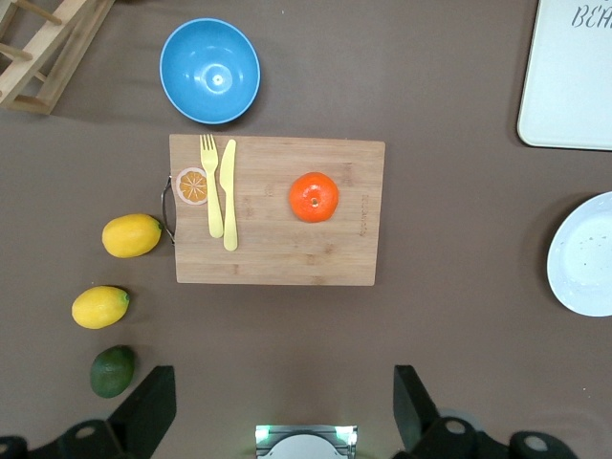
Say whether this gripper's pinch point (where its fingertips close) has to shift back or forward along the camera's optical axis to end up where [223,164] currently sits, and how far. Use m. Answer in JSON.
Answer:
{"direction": "forward", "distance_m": 0.402}

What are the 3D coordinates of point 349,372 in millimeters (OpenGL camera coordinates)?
(74, -254, -675)

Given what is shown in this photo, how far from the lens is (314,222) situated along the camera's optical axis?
0.557 meters

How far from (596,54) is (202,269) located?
27.78 inches

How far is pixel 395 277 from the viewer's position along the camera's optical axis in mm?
639

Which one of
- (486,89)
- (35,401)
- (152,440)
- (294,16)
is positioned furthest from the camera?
(35,401)

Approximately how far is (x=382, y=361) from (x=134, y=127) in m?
0.574

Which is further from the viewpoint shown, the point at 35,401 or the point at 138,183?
the point at 35,401

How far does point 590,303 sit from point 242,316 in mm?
620

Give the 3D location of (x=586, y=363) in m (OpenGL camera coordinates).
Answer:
(0.528, -0.248, -0.699)

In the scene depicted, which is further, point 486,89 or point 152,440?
point 486,89

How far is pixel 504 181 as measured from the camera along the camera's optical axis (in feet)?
2.010

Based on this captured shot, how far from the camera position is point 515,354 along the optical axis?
686 millimetres

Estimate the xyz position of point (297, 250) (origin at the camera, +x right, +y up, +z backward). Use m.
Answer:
(-0.018, -0.027, -0.606)

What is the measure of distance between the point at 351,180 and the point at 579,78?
39.2cm

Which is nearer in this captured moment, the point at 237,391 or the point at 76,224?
the point at 76,224

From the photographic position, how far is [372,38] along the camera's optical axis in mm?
554

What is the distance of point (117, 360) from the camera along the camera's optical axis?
1.962 ft

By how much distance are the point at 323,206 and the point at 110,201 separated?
0.340 m

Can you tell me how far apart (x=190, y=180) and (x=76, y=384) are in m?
0.429

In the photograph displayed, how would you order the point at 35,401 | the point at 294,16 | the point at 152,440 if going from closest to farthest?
the point at 152,440, the point at 294,16, the point at 35,401

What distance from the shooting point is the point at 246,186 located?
578 mm

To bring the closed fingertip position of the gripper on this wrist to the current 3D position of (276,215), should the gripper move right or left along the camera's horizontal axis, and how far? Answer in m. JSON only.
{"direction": "left", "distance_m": 0.041}

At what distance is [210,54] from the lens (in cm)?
53.1

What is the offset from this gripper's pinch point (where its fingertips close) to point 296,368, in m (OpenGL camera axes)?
(-0.012, -0.181, -0.503)

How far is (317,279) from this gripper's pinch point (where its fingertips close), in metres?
0.457

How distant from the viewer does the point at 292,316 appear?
64.4 centimetres
